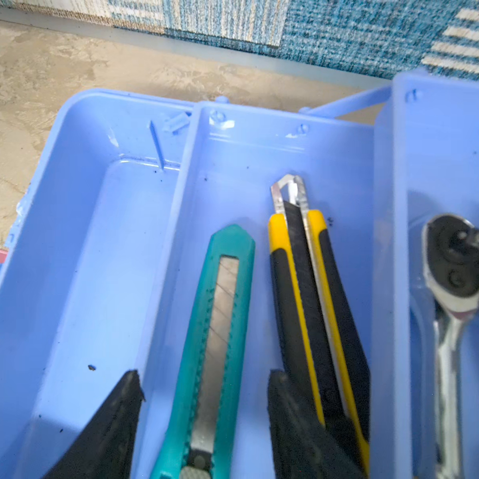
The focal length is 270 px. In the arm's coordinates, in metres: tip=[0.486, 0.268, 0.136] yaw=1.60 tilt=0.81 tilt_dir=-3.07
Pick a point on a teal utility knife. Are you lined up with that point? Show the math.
Teal utility knife: at (218, 310)
Going straight down, the gripper lands at: (204, 378)
Gap right in the image ≈ 0.008 m
Gap up in the image ≈ 0.028 m
Image right, in the arm's axes = (cos(yaw), sin(yaw)) = (cos(1.60), sin(1.60)) = (-0.029, 1.000)
Image up, in the arm's axes = (-sin(yaw), cos(yaw)) = (-1.000, -0.029)
Move = gap right × image right + gap up × image up = 0.008 × (-0.029, 1.000) + 0.028 × (-1.000, -0.029) = (-0.028, 0.007) m
Target = tip + move = (0.486, 0.268) + (-0.028, 0.007) = (0.458, 0.275) m
Length of the move = √((-0.028)² + 0.007²) = 0.029 m
Lined up (within 0.02 m)? 0.029 ≥ 0.02, so no
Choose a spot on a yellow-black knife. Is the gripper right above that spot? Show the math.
Yellow-black knife: at (306, 290)
Going straight down, the gripper lands at: (204, 378)
Gap right in the image ≈ 0.049 m
Gap up in the image ≈ 0.036 m
Image right, in the arm's axes = (cos(yaw), sin(yaw)) = (cos(1.60), sin(1.60)) = (-0.029, 1.000)
Image up, in the arm's axes = (-sin(yaw), cos(yaw)) = (-1.000, -0.029)
Move = gap right × image right + gap up × image up = 0.049 × (-0.029, 1.000) + 0.036 × (-1.000, -0.029) = (-0.037, 0.048) m
Target = tip + move = (0.486, 0.268) + (-0.037, 0.048) = (0.449, 0.316) m
Length of the move = √((-0.037)² + 0.048²) = 0.061 m
Lined up (within 0.02 m)? 0.061 ≥ 0.02, so no
